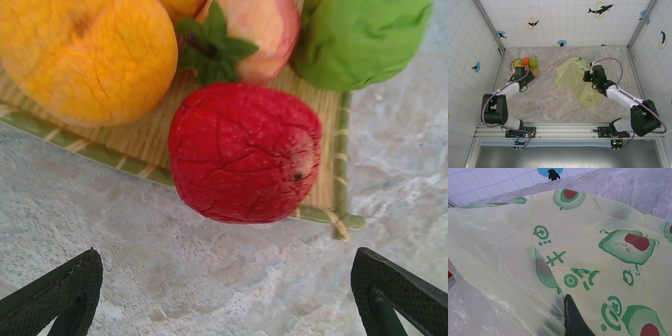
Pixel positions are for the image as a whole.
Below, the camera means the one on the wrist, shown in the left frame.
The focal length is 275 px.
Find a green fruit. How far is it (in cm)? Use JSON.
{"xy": [360, 35], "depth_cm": 13.7}
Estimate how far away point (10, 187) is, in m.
0.131
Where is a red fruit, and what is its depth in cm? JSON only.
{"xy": [245, 150], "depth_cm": 9.7}
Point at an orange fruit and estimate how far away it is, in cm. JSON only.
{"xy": [87, 56], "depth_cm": 9.1}
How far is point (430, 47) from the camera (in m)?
0.264
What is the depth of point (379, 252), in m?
0.203
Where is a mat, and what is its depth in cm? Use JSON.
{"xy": [140, 143], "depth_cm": 14.7}
